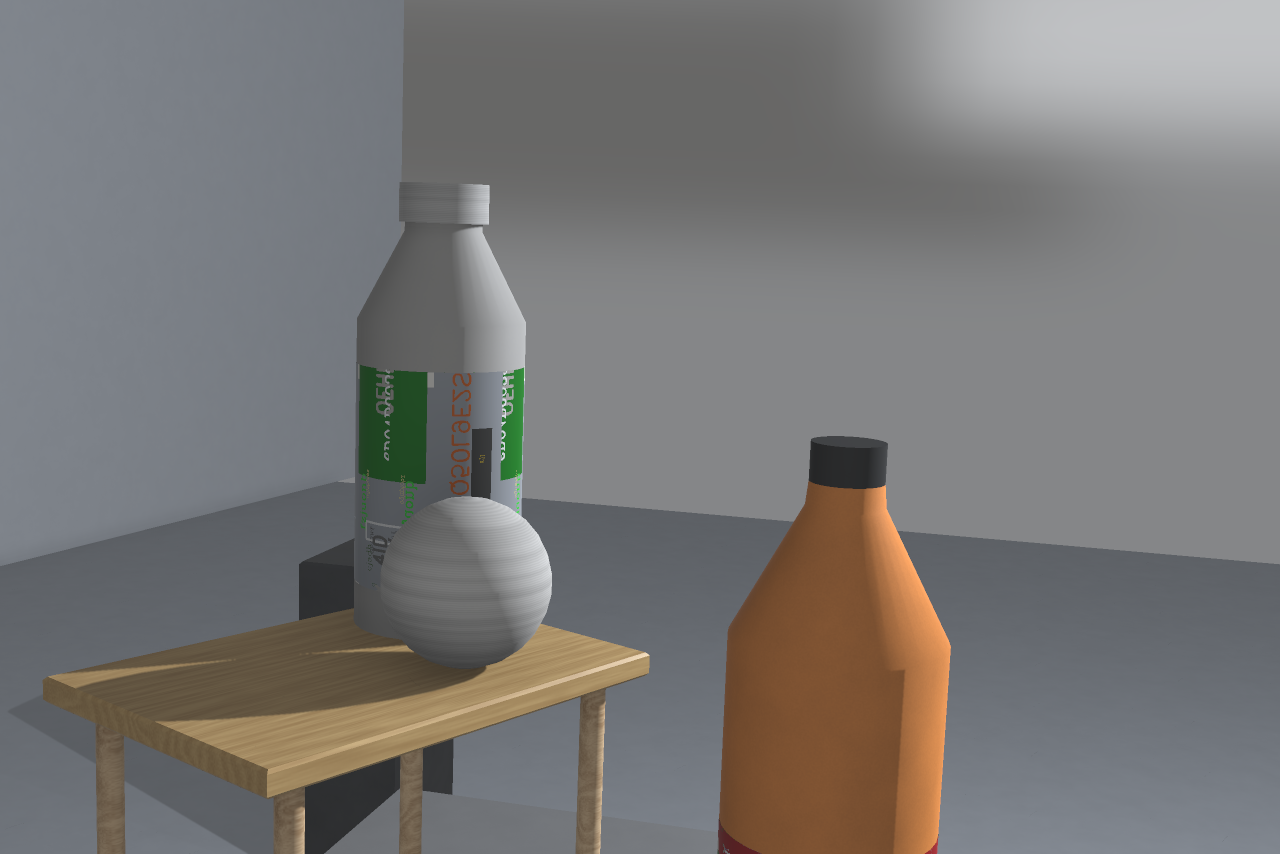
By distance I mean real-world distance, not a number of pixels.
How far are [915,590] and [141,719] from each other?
29.6 centimetres

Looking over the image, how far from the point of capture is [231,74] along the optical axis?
4.925 m

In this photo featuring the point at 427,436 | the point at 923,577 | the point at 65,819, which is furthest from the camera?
the point at 923,577

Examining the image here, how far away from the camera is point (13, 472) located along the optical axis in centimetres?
423.5

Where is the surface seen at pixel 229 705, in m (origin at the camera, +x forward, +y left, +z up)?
(0.434, 0.116, -0.079)

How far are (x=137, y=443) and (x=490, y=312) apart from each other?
4437mm

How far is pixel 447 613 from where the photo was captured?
45.1cm

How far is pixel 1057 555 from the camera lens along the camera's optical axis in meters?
4.862

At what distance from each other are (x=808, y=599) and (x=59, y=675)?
266 millimetres

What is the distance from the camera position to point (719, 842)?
2.022ft

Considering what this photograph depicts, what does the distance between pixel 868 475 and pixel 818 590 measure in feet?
0.158

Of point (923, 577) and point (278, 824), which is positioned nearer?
point (278, 824)

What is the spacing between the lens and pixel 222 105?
4.899m

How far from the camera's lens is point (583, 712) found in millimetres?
497

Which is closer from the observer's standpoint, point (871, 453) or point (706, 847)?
point (871, 453)

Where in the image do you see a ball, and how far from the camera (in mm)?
(465, 582), 451 mm

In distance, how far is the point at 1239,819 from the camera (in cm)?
273.1

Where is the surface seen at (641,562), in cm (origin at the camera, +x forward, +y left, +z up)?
(455.2, -0.4, -40.3)
